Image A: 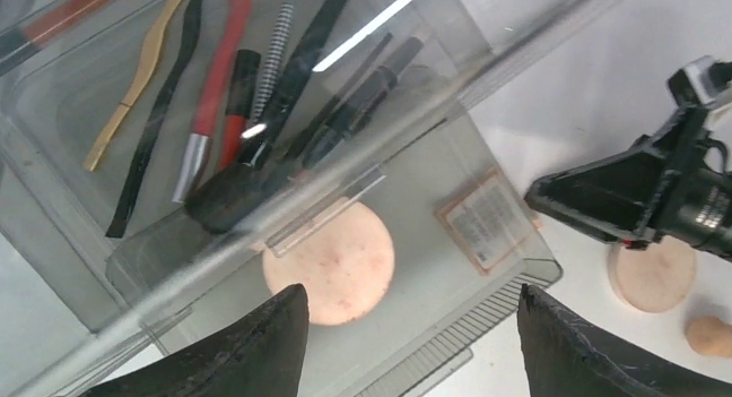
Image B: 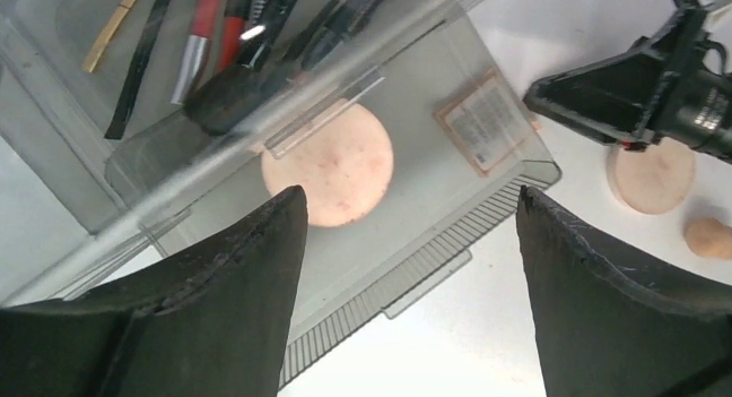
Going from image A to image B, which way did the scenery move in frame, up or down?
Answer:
up
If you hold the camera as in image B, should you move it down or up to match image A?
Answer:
up
